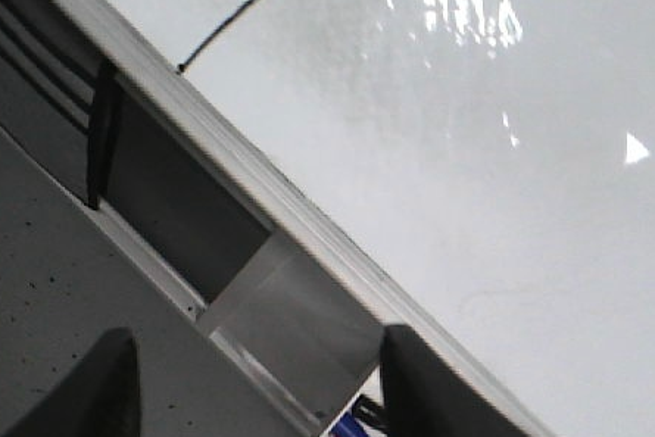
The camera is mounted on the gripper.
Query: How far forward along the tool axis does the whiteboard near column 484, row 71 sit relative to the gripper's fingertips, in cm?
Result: 19.8 cm.
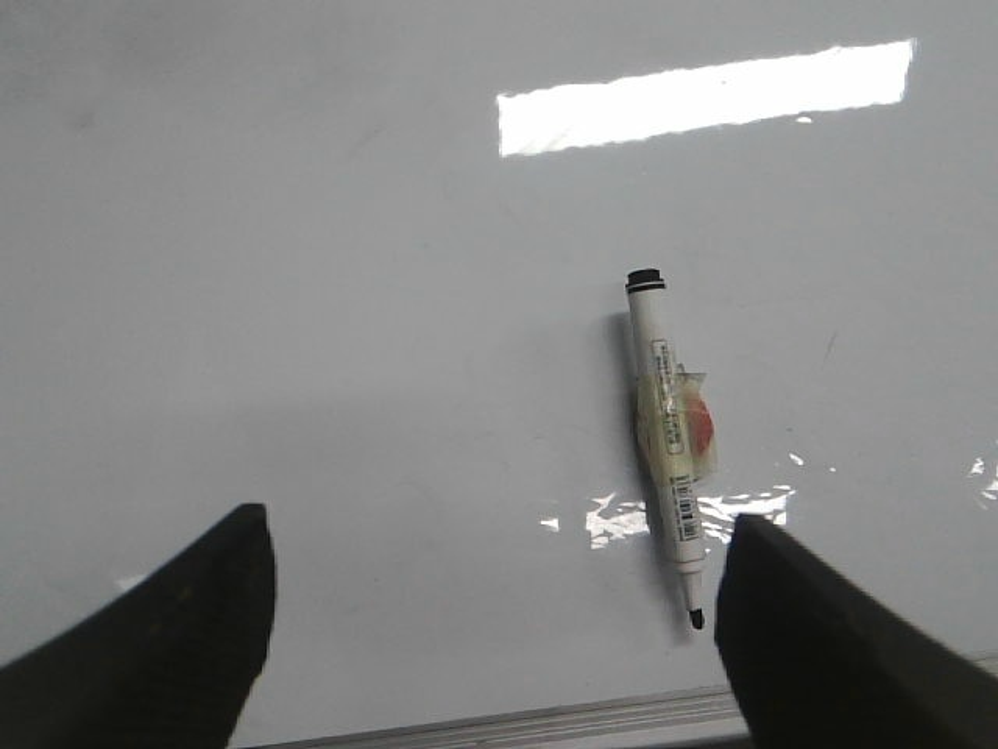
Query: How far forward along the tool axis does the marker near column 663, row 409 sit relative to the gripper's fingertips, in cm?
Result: 17.3 cm.
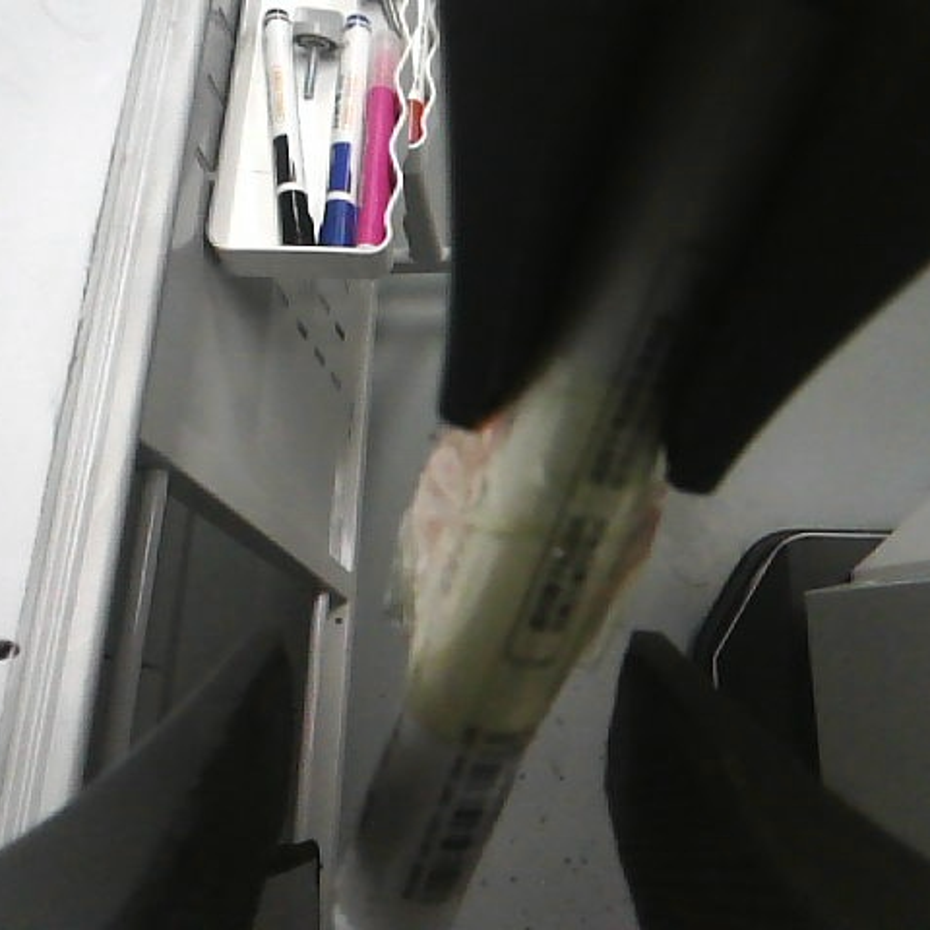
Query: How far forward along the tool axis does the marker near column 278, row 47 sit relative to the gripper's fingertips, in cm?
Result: 42.7 cm.
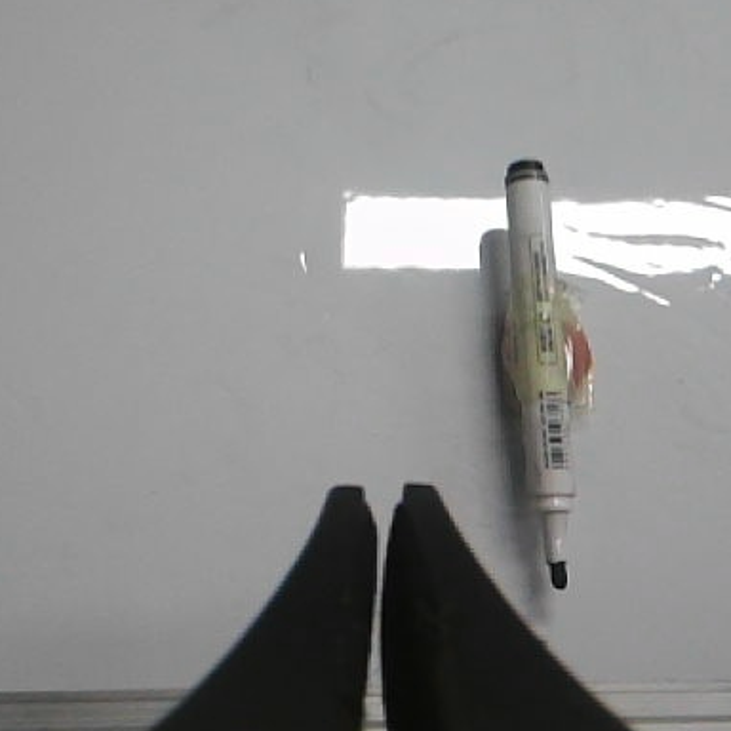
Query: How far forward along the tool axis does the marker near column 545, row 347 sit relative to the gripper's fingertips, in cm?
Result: 18.0 cm.
